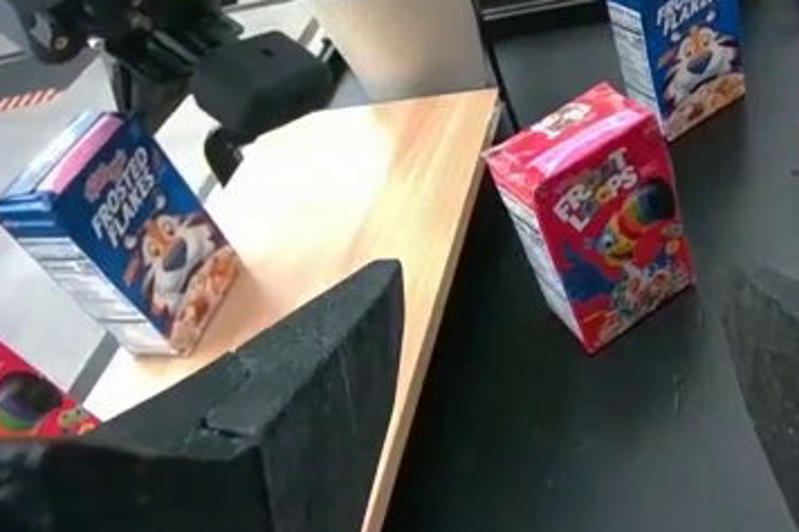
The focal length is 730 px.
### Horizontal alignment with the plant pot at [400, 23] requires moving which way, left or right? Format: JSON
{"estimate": "left"}

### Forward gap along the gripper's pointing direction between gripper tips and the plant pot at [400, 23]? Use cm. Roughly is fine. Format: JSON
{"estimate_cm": 43}

